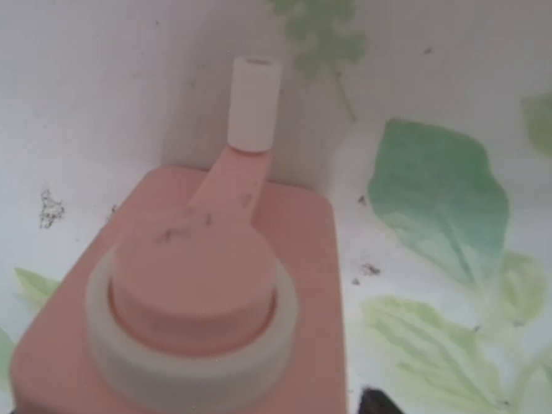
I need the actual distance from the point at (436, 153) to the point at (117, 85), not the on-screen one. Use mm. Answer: 90 mm
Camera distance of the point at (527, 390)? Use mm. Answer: 159 mm
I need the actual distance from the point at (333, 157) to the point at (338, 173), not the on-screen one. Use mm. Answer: 5 mm
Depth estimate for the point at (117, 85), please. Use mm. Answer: 114 mm
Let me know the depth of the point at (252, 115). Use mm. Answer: 113 mm
